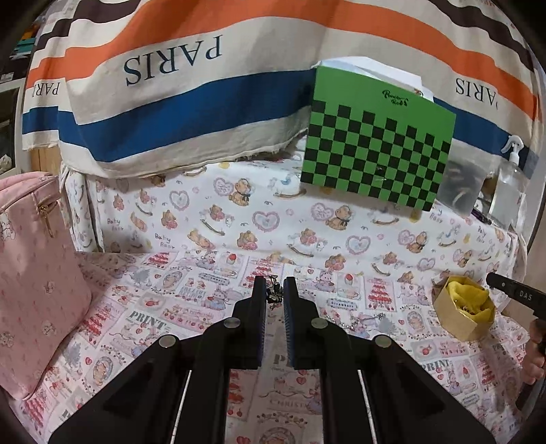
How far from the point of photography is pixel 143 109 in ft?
0.63

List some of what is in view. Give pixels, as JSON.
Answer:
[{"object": "pink bag", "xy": [38, 273]}]

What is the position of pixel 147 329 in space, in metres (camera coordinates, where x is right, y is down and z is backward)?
(-0.138, 0.112, -0.182)

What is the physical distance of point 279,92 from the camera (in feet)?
0.73

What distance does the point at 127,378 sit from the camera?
4.0 cm

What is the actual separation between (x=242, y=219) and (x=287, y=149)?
0.14 meters

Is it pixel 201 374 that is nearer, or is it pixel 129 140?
pixel 201 374

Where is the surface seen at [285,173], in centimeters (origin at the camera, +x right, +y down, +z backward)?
(1.7, -6.8, -25.5)

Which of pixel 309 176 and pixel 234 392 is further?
pixel 309 176

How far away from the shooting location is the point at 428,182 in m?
0.20

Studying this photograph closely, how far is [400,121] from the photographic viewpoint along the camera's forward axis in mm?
172

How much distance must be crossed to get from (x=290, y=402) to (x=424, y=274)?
29.2 centimetres

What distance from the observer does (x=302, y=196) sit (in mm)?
259

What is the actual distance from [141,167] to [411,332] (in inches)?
17.06

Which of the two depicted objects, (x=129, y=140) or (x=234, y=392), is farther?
(x=129, y=140)

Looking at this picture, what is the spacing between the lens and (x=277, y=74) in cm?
20.7

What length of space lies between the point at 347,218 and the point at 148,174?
0.925 feet

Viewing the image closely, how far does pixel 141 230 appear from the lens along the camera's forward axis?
332 millimetres
